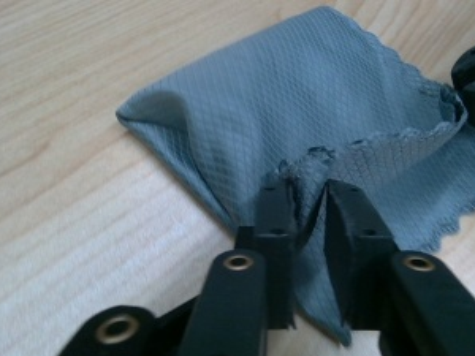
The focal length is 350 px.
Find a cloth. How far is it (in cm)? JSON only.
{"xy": [303, 106], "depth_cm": 12.8}
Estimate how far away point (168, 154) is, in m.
0.122
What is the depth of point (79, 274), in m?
0.107
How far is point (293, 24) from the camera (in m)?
0.155
